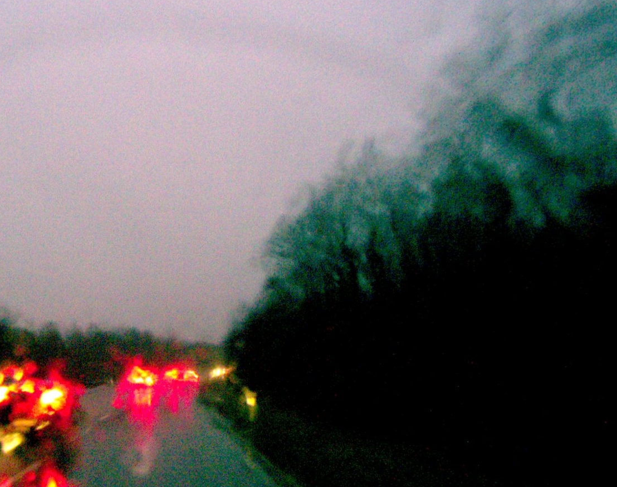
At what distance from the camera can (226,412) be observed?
1828 centimetres

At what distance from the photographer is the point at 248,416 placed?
15742 mm

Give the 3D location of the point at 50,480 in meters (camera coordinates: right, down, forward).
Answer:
(-5.17, 4.71, 9.68)

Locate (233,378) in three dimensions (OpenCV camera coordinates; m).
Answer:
(-2.12, 3.88, 15.86)

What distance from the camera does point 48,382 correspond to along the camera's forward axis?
34.6ft

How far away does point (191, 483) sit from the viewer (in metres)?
6.52

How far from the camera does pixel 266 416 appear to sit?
54.0 feet

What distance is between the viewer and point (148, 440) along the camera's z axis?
11.1 meters

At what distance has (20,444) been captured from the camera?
9.58 metres

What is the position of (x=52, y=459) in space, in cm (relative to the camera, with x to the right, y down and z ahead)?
(-511, 424, 972)

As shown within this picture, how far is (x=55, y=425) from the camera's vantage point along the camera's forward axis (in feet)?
32.9

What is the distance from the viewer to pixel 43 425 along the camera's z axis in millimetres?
9898
